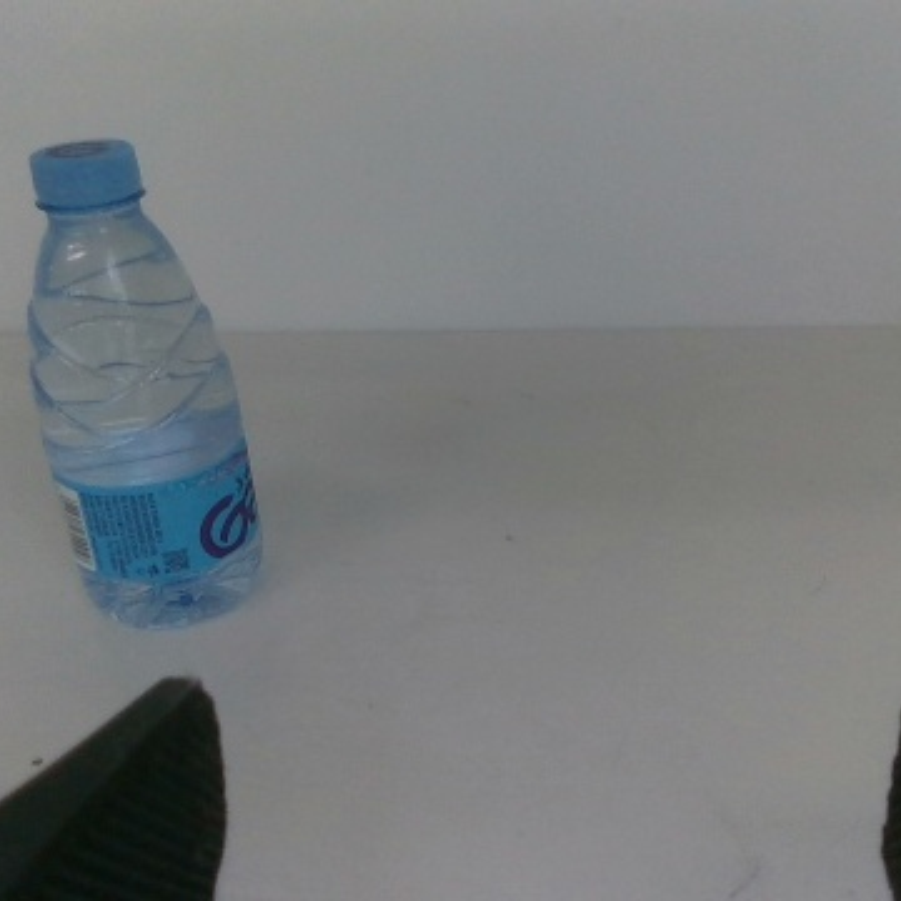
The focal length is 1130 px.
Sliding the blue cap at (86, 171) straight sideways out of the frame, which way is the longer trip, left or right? right
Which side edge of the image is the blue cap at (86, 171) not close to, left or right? right
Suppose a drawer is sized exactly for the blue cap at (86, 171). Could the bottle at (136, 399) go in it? no
